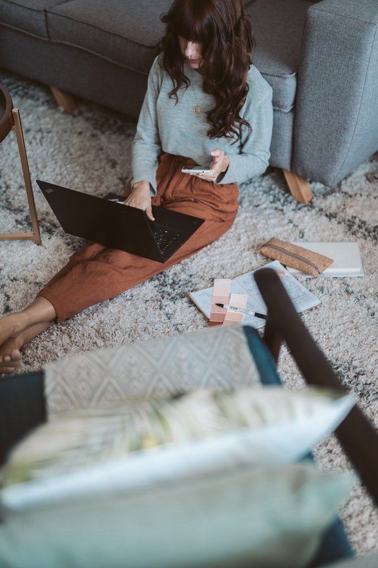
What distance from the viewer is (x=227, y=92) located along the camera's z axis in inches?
60.5

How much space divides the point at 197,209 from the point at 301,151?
0.43 m

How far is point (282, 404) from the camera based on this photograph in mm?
602

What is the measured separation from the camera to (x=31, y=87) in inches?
104

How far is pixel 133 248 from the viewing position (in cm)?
156

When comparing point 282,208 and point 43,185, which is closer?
point 43,185

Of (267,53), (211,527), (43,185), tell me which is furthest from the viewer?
(267,53)

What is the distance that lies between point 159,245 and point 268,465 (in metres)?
1.09

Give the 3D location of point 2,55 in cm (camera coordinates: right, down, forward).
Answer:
(-85, -104, 241)

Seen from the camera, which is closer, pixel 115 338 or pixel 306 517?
pixel 306 517

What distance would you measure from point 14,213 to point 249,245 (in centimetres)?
87

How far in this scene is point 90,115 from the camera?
246 cm

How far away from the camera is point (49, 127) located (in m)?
2.37

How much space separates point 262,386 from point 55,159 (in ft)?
5.42

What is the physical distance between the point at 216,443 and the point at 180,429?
41 millimetres

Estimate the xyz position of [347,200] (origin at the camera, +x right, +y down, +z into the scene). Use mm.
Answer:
(590, -310, 1964)

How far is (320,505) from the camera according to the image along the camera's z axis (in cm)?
54

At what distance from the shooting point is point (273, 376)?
2.80 feet

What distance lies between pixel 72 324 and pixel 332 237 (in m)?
0.93

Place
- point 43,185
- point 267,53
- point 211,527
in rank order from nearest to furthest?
point 211,527 < point 43,185 < point 267,53

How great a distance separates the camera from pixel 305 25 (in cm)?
158

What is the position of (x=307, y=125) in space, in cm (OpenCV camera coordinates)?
(40, -53, 176)
